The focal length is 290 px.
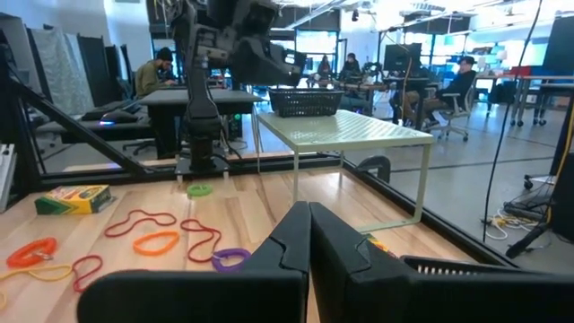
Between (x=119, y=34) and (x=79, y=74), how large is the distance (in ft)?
3.09

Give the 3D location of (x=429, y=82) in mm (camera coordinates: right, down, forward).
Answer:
(2098, -1186, 4198)

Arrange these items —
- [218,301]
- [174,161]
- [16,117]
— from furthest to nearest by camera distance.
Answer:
[174,161] > [16,117] > [218,301]

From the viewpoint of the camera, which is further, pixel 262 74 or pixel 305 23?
pixel 305 23

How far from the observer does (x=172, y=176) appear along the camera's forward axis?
2.257 feet

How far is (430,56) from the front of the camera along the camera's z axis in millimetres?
4643

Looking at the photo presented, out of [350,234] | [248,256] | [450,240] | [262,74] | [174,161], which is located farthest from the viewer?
[174,161]

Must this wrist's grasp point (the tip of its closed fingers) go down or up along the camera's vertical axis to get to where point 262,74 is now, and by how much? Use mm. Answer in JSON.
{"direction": "up", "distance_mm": 137}

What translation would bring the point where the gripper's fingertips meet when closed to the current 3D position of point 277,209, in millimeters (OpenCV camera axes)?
(-23, 67, 442)

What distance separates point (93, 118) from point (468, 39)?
208.84 inches

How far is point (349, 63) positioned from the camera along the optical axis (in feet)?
15.05

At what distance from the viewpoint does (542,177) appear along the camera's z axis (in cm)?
278.3

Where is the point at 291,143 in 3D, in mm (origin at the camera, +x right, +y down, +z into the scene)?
(10, -30, 426)

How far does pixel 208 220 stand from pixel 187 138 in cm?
25.7

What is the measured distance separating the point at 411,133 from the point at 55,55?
18.286 feet

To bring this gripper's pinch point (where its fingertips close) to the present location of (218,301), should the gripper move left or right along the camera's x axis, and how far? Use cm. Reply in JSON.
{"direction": "left", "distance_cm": 1.9}

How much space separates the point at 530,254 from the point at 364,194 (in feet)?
5.96

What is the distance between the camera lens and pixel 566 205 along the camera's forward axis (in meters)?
1.82

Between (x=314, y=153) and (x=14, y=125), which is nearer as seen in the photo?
(x=14, y=125)

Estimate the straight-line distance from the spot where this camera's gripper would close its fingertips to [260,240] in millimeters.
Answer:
358

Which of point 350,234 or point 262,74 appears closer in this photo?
point 350,234

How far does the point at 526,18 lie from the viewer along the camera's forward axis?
166.73 inches

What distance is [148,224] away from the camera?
1.620ft

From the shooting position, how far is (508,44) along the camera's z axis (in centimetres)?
438.0

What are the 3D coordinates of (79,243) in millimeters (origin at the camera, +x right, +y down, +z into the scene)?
(-311, 121, 438)

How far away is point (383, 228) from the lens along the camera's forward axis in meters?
0.48

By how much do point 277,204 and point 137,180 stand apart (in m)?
0.34
